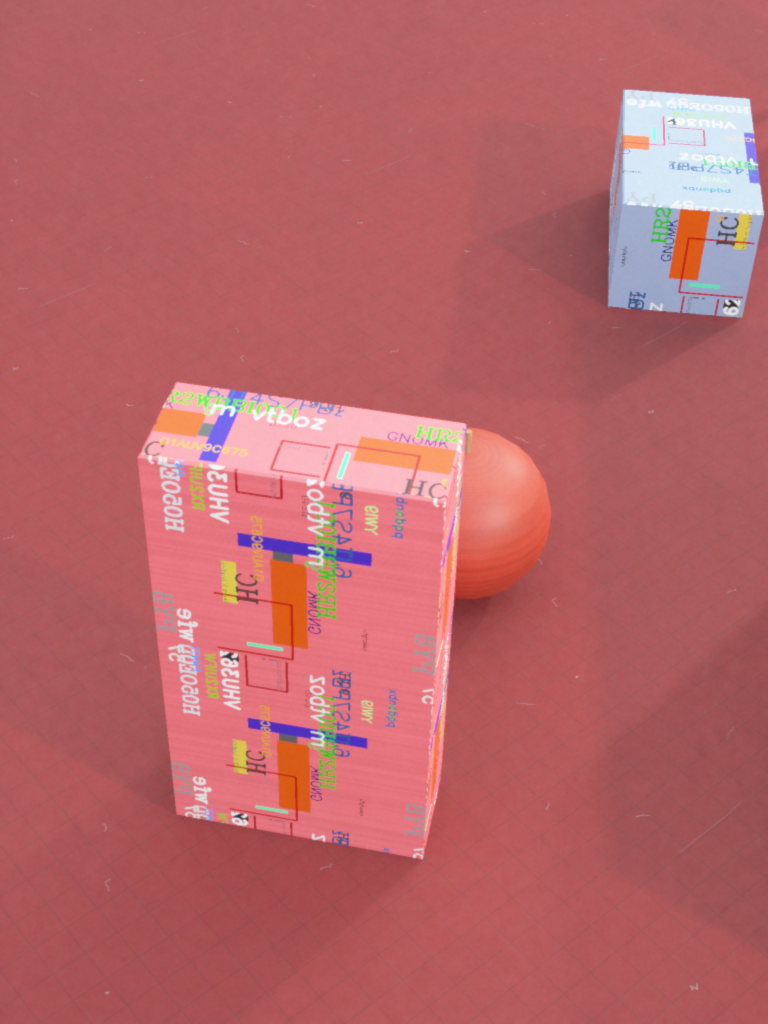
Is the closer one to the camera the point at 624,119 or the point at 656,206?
the point at 656,206

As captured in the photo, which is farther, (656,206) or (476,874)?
(656,206)

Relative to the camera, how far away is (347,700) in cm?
49.9

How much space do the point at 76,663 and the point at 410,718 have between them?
0.573 ft

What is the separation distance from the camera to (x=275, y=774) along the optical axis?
0.53 m

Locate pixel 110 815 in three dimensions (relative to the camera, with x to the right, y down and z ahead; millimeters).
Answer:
(-99, 110, 559)

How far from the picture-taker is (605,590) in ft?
2.14

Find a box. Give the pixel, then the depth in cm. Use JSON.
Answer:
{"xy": [683, 204], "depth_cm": 76.7}

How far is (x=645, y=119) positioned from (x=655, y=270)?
0.10m

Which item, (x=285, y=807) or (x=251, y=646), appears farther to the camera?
(x=285, y=807)

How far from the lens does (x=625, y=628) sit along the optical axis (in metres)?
0.64

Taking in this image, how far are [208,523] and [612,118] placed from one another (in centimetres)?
59.7

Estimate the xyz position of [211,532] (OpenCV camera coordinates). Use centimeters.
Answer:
(-5.2, 0.6, 46.1)

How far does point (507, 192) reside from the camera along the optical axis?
895mm

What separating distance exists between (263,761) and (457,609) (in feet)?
0.46

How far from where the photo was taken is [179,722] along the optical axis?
20.62 inches

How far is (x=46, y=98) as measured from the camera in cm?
96.8

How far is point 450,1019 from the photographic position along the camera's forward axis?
502 mm
